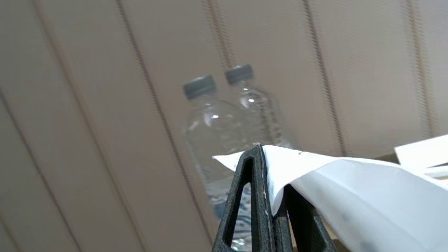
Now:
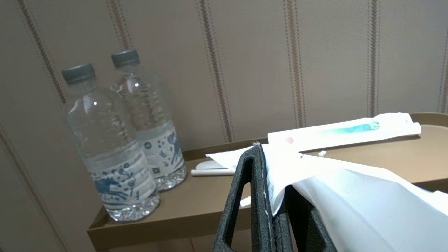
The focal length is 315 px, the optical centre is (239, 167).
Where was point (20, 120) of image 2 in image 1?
[128, 158]
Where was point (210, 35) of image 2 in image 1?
[319, 46]
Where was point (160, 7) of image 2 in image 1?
[266, 25]
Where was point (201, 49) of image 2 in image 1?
[310, 62]
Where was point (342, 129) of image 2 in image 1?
out of view
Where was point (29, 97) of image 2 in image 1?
[137, 133]
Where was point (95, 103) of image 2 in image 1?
[216, 116]
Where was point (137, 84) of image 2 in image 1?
[251, 99]
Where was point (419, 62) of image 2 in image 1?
out of view
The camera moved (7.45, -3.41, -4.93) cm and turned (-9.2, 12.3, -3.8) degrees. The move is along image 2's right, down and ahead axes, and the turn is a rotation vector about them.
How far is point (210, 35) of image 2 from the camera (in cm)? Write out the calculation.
In image 1: (319, 46)
Lens distortion: small
Corrected for the turn = (319, 46) rotated by (9.2, -12.3, 3.8) degrees = (263, -7)
Shift in x = 263 − 210 = 53 px
Pixels from centre = 263 − 239 = 24 px
Depth = (focal length × move right − pixels from centre × move ahead) / shift = (315 × 7.45 − 24 × (-4.93)) / 53 = (2346.75 − (-118.32)) / 53 = 2465.07 / 53 = 46.5 cm
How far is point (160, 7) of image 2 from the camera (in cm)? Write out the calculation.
In image 1: (266, 25)
Lens distortion: small
Corrected for the turn = (266, 25) rotated by (9.2, -12.3, 3.8) degrees = (209, -42)
Shift in x = 209 − 160 = 49 px
Pixels from centre = 209 − 239 = -30 px
Depth = (focal length × move right − pixels from centre × move ahead) / shift = (315 × 7.45 − (-30) × (-4.93)) / 49 = (2346.75 − 147.9) / 49 = 2198.85 / 49 = 44.9 cm
